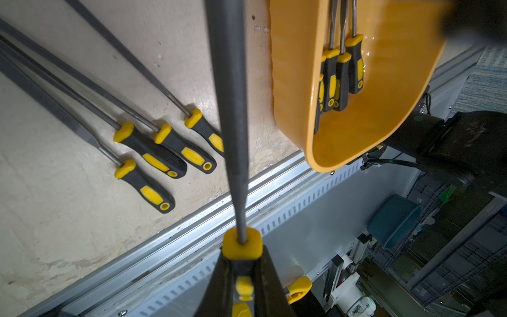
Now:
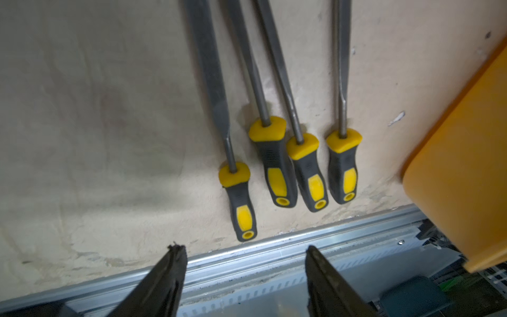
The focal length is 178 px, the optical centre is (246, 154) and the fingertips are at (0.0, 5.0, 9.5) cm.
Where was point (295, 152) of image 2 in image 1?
[156, 138]
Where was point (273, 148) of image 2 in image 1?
[132, 142]
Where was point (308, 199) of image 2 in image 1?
[195, 165]
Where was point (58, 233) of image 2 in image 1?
[23, 252]
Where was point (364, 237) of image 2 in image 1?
[295, 179]
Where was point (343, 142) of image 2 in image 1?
[189, 120]
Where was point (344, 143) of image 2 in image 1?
[190, 120]
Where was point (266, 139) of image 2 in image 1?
[123, 138]
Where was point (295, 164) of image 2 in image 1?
[164, 146]
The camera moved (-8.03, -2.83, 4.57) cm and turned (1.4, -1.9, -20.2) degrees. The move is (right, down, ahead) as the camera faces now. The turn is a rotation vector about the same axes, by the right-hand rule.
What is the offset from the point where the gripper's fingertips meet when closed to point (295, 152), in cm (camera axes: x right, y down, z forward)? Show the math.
In image 1: (156, 138)
Lens distortion: small
With the camera's turn undone = (156, 138) rotated by (-1.4, 1.9, 20.2) degrees = (174, 114)
Shift in x = 174 − 295 = -121 px
Pixels from centre = 174 − 246 = -72 px
Depth = (focal length × move right − pixels from centre × move ahead) ÷ shift = (178 × (-8.03) − (-72) × 4.57) ÷ (-121) = (-1429.34 − (-329.04)) ÷ (-121) = -1100.3 ÷ (-121) = 9.1 cm
Right of the camera = (x − centre x) × depth ÷ focal length = (295 − 246) × 9.1 ÷ 178 = 2.5 cm
Down from the camera = (y − centre y) × depth ÷ focal length = (152 − 154) × 9.1 ÷ 178 = -0.1 cm
Offset = (right, down, depth) − fingertips = (2.5, -0.1, 9.1) − (0.0, 5.0, 9.5) = (2.5, -5.1, -0.4) cm
Between the fingers? no
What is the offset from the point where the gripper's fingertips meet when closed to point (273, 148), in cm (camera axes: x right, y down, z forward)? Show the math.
In image 1: (132, 142)
Lens distortion: small
With the camera's turn undone = (132, 142) rotated by (-1.4, 1.9, 20.2) degrees = (151, 110)
Shift in x = 151 − 273 = -122 px
Pixels from centre = 151 − 246 = -95 px
Depth = (focal length × move right − pixels from centre × move ahead) ÷ shift = (178 × (-8.03) − (-95) × 4.57) ÷ (-122) = (-1429.34 − (-434.15)) ÷ (-122) = -995.19 ÷ (-122) = 8.2 cm
Right of the camera = (x − centre x) × depth ÷ focal length = (273 − 246) × 8.2 ÷ 178 = 1.2 cm
Down from the camera = (y − centre y) × depth ÷ focal length = (148 − 154) × 8.2 ÷ 178 = -0.3 cm
Offset = (right, down, depth) − fingertips = (1.2, -0.3, 8.2) − (0.0, 5.0, 9.5) = (1.2, -5.3, -1.3) cm
Between the fingers? no
